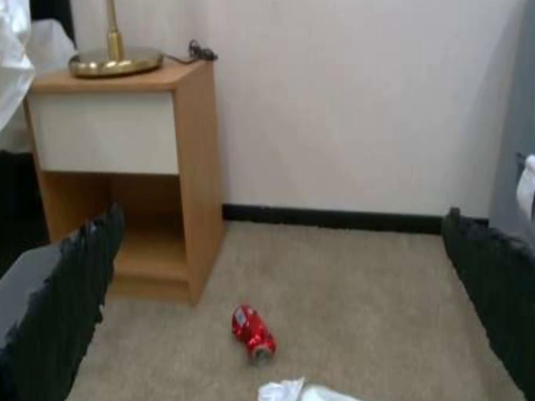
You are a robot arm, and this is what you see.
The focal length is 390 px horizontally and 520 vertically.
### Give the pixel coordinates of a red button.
I don't see any red button in this image.

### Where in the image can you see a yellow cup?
I can't answer that: there isn't a yellow cup in the photo.

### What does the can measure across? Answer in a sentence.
The span of the can from edge to edge is 7.4 centimeters.

